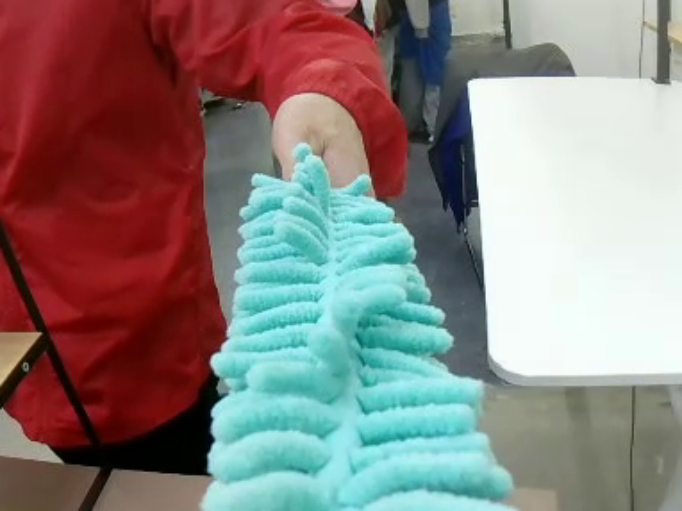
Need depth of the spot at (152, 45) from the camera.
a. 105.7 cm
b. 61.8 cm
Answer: b
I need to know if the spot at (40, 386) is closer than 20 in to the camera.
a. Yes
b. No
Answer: b
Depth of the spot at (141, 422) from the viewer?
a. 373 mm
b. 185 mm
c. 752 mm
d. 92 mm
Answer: c
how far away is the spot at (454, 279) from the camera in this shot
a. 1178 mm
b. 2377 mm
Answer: b
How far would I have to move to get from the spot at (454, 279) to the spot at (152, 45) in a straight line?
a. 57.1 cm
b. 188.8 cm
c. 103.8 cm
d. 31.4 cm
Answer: b
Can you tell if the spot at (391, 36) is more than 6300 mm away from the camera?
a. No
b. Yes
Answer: a
